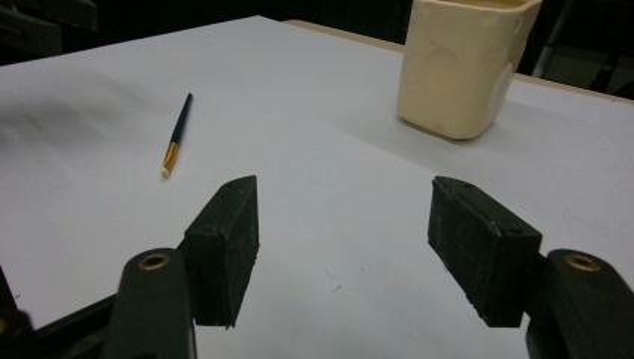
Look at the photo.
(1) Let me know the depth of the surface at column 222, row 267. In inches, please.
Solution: 2.7in
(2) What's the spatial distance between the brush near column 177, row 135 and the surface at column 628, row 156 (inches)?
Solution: 15.4in
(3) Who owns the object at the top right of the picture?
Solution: The photo can't show that.
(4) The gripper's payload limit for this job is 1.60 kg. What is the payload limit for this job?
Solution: 1.60 kg.
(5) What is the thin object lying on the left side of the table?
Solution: A small paintbrush.
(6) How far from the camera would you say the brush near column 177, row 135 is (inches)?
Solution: 11.4in
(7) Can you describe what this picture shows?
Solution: Two dark gripper fingers reach over a white surface with a small paintbrush on the left and a cream-coloured cup at the upper right.
